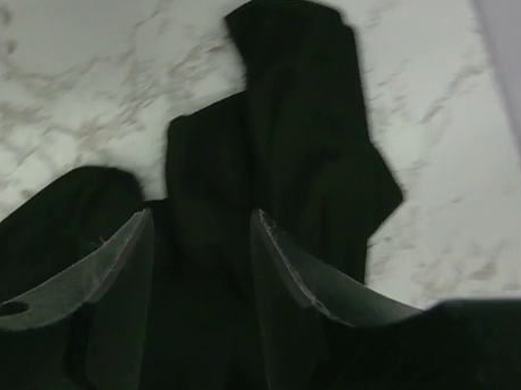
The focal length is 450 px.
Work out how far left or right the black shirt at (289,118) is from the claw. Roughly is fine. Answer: Right by 6 centimetres
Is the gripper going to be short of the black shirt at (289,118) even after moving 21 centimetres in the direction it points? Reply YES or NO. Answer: NO
